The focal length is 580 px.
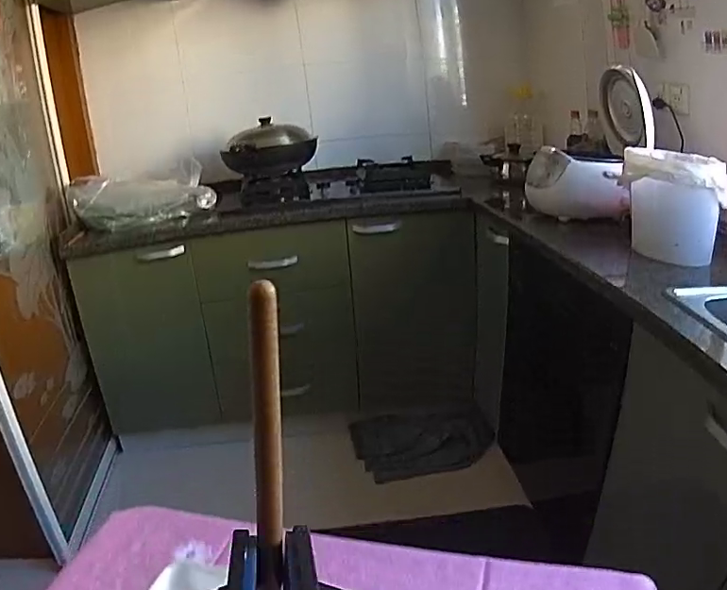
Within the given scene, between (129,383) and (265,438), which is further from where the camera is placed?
(129,383)

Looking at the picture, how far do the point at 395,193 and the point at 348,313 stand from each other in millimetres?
408

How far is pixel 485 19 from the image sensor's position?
2.11 metres

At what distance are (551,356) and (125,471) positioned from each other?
4.639 feet

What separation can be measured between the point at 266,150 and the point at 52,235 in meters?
0.72

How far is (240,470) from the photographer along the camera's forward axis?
1791 mm

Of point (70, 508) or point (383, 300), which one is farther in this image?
point (383, 300)

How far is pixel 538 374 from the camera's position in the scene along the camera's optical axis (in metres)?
1.41

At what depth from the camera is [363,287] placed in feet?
5.95

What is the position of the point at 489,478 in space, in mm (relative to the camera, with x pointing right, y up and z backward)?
(404, -548, -1718)

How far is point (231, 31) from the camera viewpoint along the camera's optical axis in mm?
1996

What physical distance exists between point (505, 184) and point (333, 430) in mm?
1044

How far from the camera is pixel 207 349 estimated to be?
181.6 centimetres

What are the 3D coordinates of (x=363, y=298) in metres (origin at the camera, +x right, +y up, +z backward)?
(-0.001, -0.011, -1.825)

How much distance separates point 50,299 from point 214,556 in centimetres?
132.7

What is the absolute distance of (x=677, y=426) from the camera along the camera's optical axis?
812mm

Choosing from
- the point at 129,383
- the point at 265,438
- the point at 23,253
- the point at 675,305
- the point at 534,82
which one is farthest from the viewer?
the point at 534,82

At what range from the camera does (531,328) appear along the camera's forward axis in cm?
144.4

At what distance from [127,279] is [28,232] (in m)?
0.35

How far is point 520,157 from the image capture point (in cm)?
196.6

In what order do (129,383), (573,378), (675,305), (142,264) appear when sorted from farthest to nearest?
1. (129,383)
2. (142,264)
3. (573,378)
4. (675,305)

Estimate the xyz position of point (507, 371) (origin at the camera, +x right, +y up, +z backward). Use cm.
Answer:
(41.8, -20.7, -164.0)

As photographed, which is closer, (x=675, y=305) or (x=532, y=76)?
(x=675, y=305)
